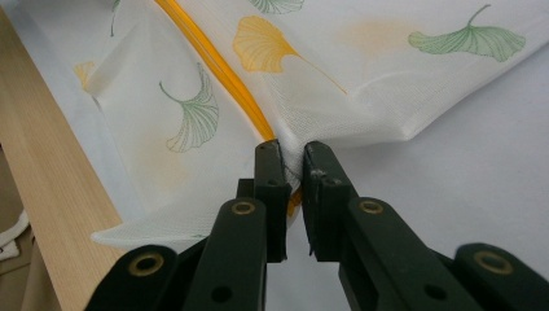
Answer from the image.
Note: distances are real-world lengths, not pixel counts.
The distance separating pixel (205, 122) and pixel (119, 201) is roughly 78mm.
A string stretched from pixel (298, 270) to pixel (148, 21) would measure 214mm.
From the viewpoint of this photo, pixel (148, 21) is 222mm away.
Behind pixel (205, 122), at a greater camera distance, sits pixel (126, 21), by 56mm.
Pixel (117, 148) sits 202mm from the camera.
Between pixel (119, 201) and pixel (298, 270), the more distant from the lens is pixel (119, 201).
